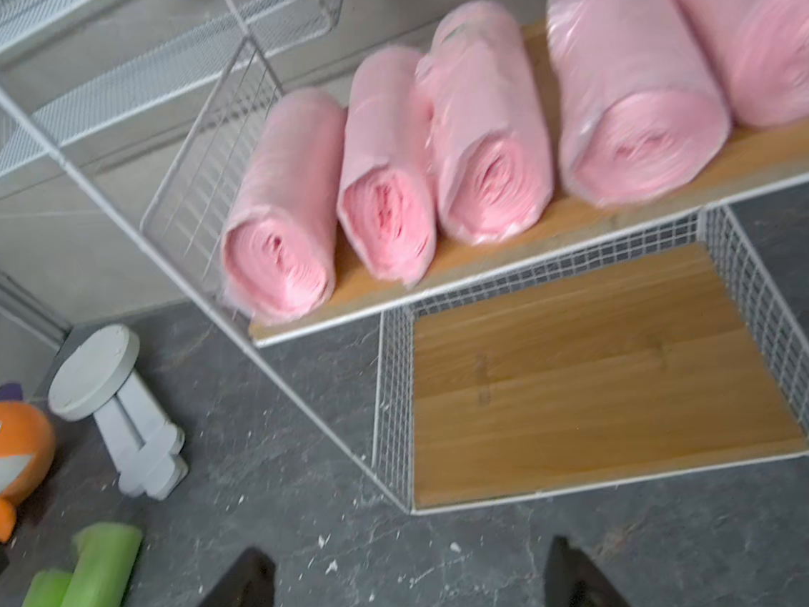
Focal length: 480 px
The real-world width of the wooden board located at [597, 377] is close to 18 cm.
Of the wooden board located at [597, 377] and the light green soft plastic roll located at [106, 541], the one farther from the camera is the light green soft plastic roll.
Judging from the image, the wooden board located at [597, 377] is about 28 cm long.
